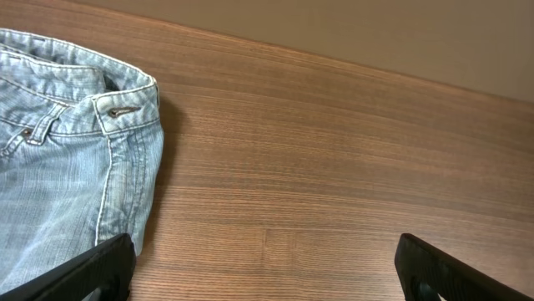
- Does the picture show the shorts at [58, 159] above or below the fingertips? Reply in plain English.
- In the picture, the shorts at [58, 159] is above the fingertips.
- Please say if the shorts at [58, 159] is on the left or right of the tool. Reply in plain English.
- For the shorts at [58, 159], it's left.
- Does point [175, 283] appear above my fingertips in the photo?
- No.
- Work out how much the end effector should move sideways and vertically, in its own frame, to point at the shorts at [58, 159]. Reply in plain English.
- Go 0.211m to the left and 0.054m down.
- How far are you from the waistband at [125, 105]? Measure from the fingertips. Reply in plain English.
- I estimate 0.235m.
